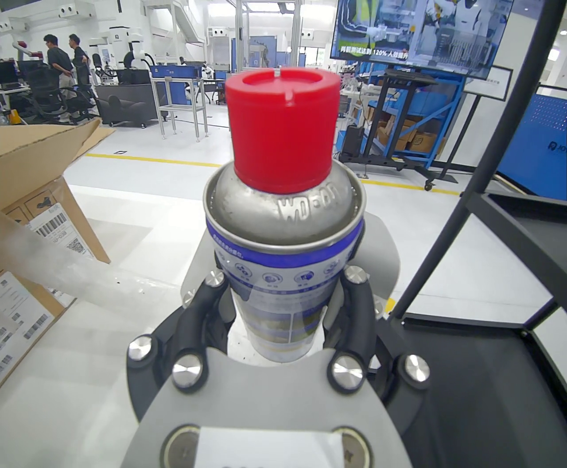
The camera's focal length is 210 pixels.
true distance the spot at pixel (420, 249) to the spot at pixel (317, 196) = 159.6 cm
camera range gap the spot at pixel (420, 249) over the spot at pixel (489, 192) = 105.3 cm
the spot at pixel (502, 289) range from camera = 109.5 cm
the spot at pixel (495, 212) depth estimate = 26.6 cm
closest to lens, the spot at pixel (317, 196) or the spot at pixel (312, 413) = The spot at pixel (312, 413)
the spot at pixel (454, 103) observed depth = 206.0 cm
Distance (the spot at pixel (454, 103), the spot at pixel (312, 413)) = 304.8 cm
